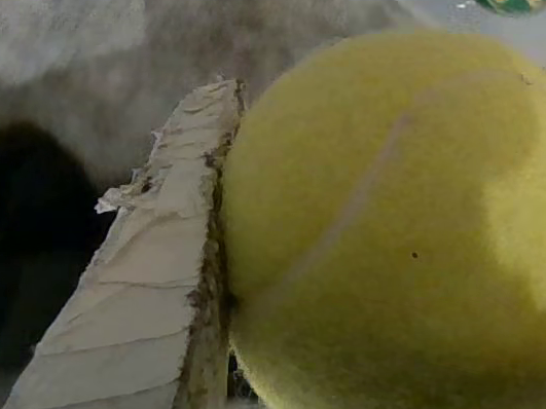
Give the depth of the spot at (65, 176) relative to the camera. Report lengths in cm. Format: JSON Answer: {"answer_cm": 55}
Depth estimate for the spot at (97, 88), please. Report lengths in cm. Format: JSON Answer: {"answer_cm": 52}
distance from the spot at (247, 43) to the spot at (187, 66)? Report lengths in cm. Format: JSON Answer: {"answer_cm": 5}
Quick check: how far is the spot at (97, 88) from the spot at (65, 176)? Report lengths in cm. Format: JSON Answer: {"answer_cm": 8}
